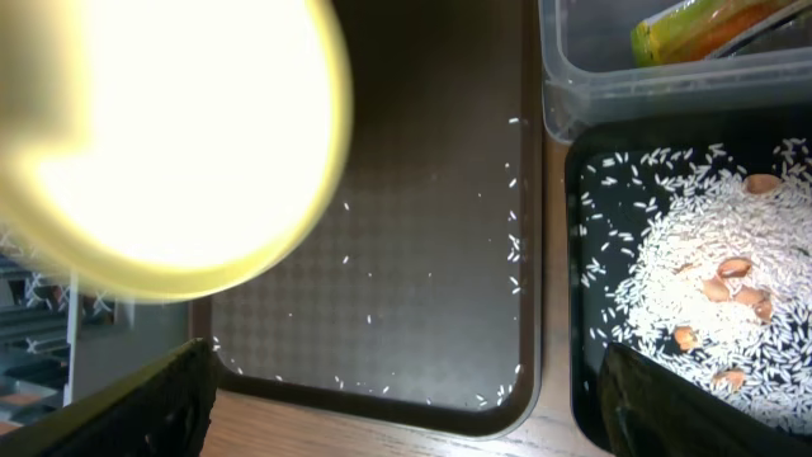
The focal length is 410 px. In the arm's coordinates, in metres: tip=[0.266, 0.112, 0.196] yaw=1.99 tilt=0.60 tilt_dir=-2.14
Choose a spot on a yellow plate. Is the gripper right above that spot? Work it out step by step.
Yellow plate: at (175, 99)
Going straight down, the gripper lands at: (505, 294)
Gap right in the image: about -0.135 m
Gap up in the image: about 0.102 m
Image right, in the arm's axes = (cos(yaw), sin(yaw)) = (cos(1.99), sin(1.99)) = (-0.407, 0.913)
Image up, in the arm's axes = (-sin(yaw), cos(yaw)) = (-0.913, -0.407)
Move = gap right * image right + gap up * image up = -0.135 * (-0.407, 0.913) + 0.102 * (-0.913, -0.407) = (-0.038, -0.165) m
Goal = tip + move = (0.266, 0.112) + (-0.038, -0.165) = (0.228, -0.053) m
Distance to move = sqrt((-0.038)^2 + (-0.165)^2) = 0.169 m
Lined up (within 0.02 m)? 0.169 >= 0.02, so no
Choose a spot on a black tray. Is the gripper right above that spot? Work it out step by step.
Black tray: at (751, 131)
Going straight down, the gripper lands at: (505, 294)
Gap right in the image: about 0.141 m
Gap up in the image: about 0.100 m
Image right, in the arm's axes = (cos(yaw), sin(yaw)) = (cos(1.99), sin(1.99)) = (-0.407, 0.913)
Image up, in the arm's axes = (-sin(yaw), cos(yaw)) = (-0.913, -0.407)
Move = gap right * image right + gap up * image up = 0.141 * (-0.407, 0.913) + 0.100 * (-0.913, -0.407) = (-0.149, 0.088) m
Goal = tip + move = (0.266, 0.112) + (-0.149, 0.088) = (0.117, 0.200) m
Distance to move = sqrt((-0.149)^2 + 0.088^2) = 0.173 m
Lined up (within 0.02 m)? 0.173 >= 0.02, so no
